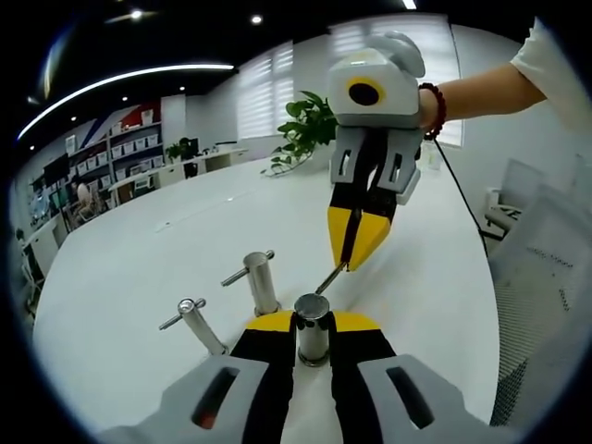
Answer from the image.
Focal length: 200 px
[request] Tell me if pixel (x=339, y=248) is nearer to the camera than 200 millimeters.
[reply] yep
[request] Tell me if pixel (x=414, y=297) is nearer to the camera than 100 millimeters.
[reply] nope
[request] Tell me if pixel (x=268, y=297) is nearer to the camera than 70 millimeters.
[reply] nope
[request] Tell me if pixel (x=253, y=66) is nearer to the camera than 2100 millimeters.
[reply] nope
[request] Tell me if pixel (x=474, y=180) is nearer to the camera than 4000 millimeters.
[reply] yep
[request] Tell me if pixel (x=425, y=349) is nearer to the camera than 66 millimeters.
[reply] nope
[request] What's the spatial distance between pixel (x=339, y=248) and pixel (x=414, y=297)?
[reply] The distance is about 109 millimeters.
